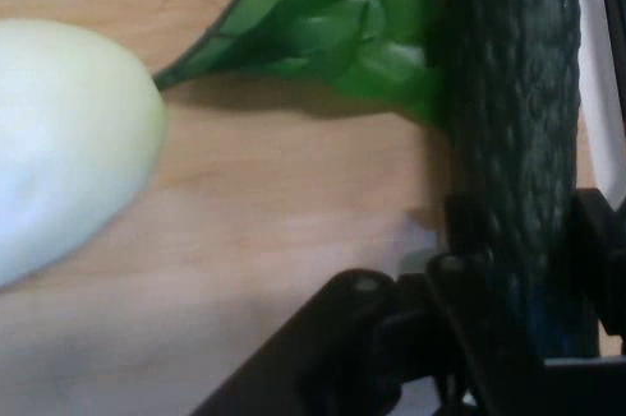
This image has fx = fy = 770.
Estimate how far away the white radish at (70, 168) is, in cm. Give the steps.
Real size ≈ 5.2 cm
Opposite edges: (70, 24), (70, 252)
Size in the image = 252 − 24 = 228 px
Distance = focal length × real size / size in the image = 770 × 5.2 / 228 = 17.6 cm
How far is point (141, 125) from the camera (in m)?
0.178
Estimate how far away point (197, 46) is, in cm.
19.5
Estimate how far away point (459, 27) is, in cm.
18.8
